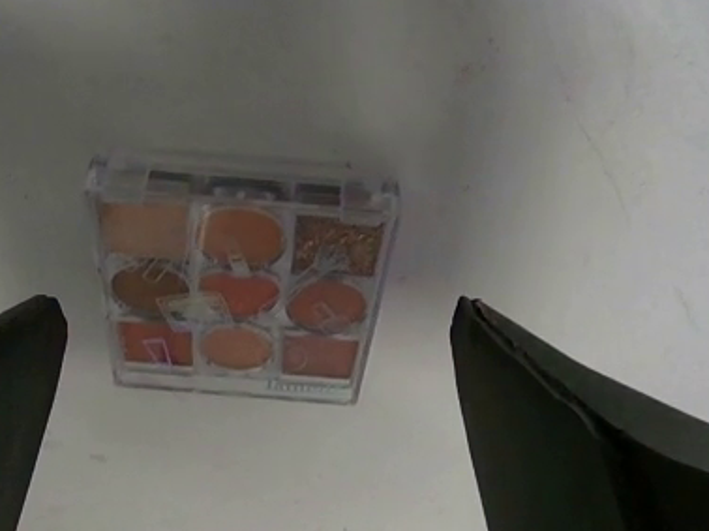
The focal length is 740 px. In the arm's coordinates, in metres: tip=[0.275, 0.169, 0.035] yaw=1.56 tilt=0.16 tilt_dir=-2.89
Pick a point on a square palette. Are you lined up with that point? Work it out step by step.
Square palette: at (242, 267)
Going straight down, the gripper lands at: (263, 244)
Offset right in the picture ≈ -0.005 m
Offset up in the picture ≈ -0.008 m
Picture right, in the arm's axes = (cos(yaw), sin(yaw)) = (cos(1.56), sin(1.56)) = (0.011, 1.000)
Picture up, in the arm's axes = (-sin(yaw), cos(yaw)) = (-1.000, 0.011)
Move = offset right · picture right + offset up · picture up = -0.005 · (0.011, 1.000) + (-0.008) · (-1.000, 0.011) = (0.008, -0.005) m
Target = tip + move = (0.275, 0.169) + (0.008, -0.005) = (0.283, 0.164) m
Length of the move = √(0.008² + (-0.005)²) = 0.009 m
Lined up (within 0.02 m)? 0.009 < 0.02, so yes
